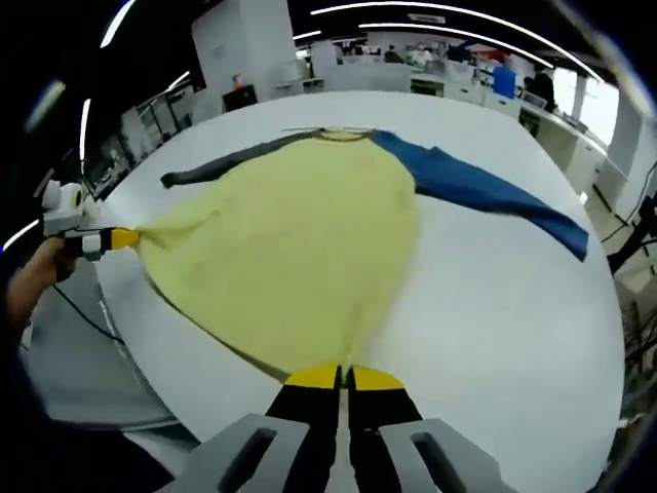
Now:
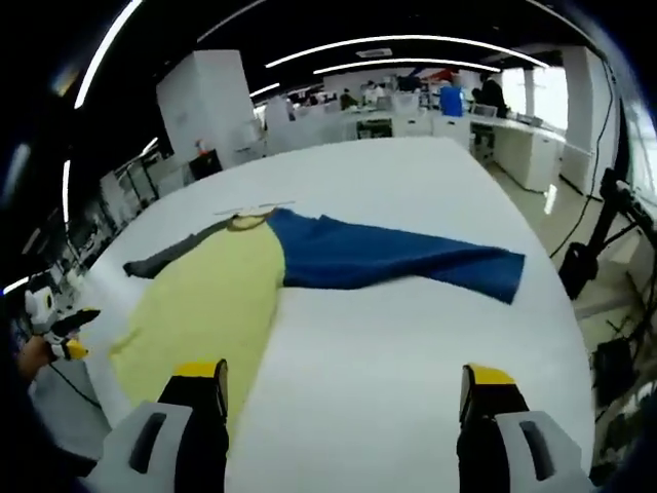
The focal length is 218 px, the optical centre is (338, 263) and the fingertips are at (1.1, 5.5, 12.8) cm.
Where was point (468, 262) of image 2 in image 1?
[556, 221]
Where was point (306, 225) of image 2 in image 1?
[416, 150]
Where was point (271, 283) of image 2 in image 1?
[405, 187]
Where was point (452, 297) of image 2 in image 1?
[550, 242]
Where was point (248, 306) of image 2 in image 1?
[381, 205]
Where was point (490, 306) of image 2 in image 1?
[573, 258]
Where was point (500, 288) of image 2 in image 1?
[577, 248]
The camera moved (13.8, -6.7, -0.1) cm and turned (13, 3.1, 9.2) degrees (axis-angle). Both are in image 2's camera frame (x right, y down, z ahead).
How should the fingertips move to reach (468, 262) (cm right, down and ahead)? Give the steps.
Same point in image 1: (556, 221)
Lens distortion: too large to triangulate
Estimated depth: about 22.9 cm
Right of the camera: about 15.6 cm
Down from the camera: about -0.1 cm
From the fingertips = (right, down, depth) - fingertips = (15.6, -0.1, 22.9) - (1.1, 5.5, 12.8) = (14.5, -5.6, 10.1) cm
Would the fingertips close on that exact spot? no
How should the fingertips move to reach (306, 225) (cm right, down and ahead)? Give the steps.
Same point in image 1: (416, 150)
Lens distortion: too large to triangulate
Estimated depth: about 35.8 cm
Right of the camera: about -5.4 cm
Down from the camera: about -6.4 cm
From the fingertips = (right, down, depth) - fingertips = (-5.4, -6.4, 35.8) - (1.1, 5.5, 12.8) = (-6.5, -11.9, 23.0) cm
Would the fingertips close on that exact spot? no
